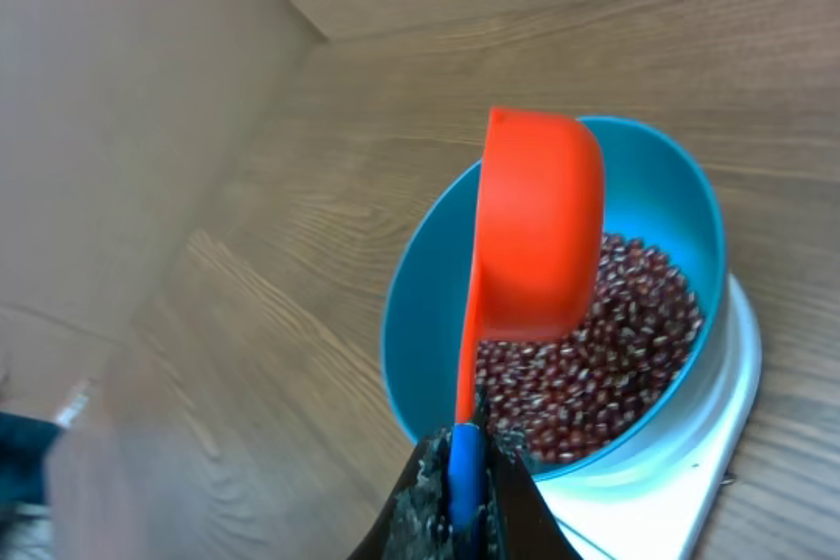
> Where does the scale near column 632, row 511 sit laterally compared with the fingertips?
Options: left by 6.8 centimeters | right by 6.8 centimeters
right by 6.8 centimeters
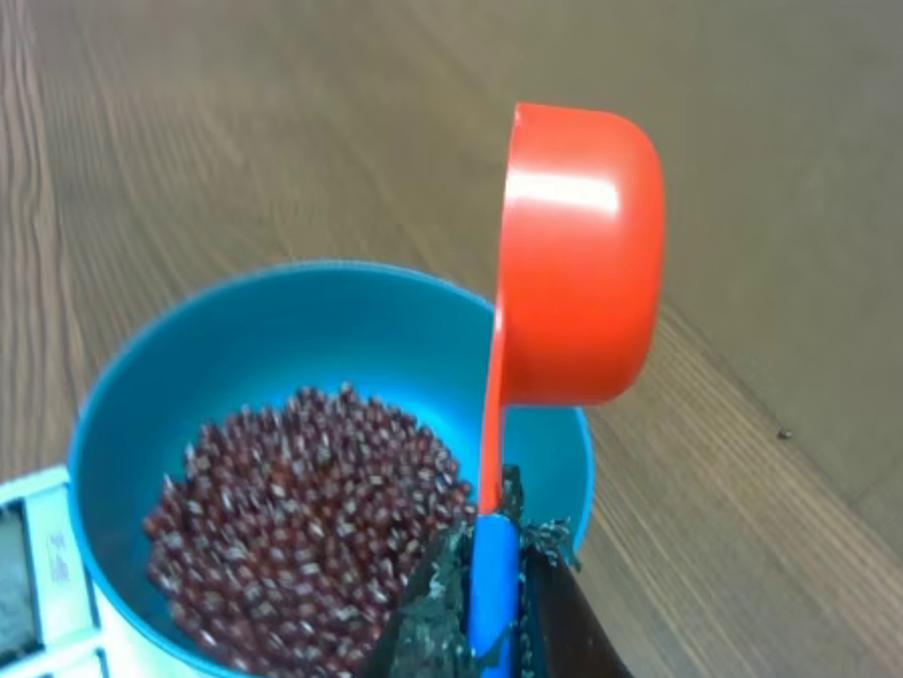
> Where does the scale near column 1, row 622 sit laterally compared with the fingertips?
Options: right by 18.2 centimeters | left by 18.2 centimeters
left by 18.2 centimeters
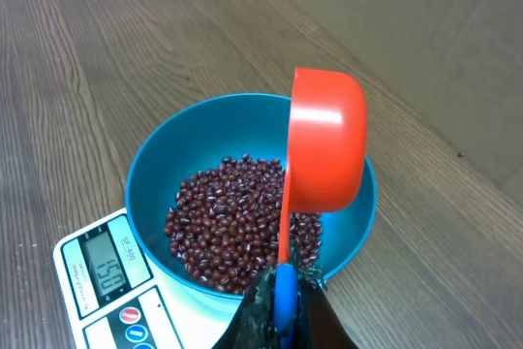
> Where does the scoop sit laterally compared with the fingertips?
right by 1.1 centimeters
